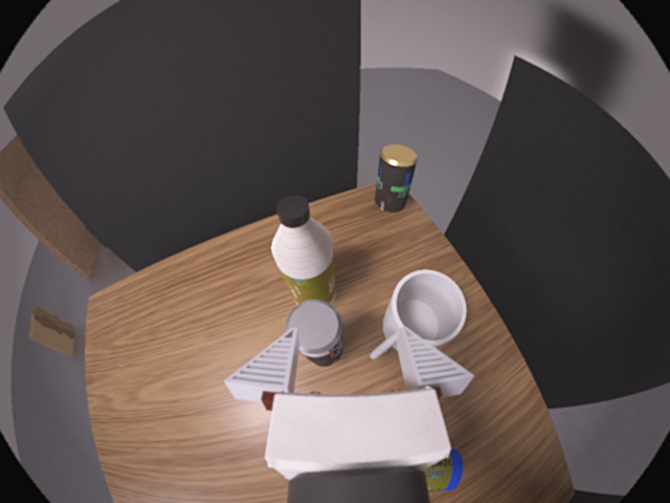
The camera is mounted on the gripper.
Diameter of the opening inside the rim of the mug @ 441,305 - 0.086 m
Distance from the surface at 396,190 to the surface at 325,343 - 0.300 m
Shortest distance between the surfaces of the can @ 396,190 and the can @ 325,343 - 0.252 m
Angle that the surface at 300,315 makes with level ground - 0 degrees
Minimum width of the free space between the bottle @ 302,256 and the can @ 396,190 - 0.175 m
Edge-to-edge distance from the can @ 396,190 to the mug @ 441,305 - 0.172 m
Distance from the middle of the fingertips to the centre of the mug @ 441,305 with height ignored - 0.116 m
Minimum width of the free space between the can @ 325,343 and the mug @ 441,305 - 0.035 m
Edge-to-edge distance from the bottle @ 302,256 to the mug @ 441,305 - 0.078 m
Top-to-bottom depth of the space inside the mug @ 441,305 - 0.082 m
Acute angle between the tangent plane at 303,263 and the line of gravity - 29 degrees
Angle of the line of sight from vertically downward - 33 degrees
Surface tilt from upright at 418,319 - 90 degrees
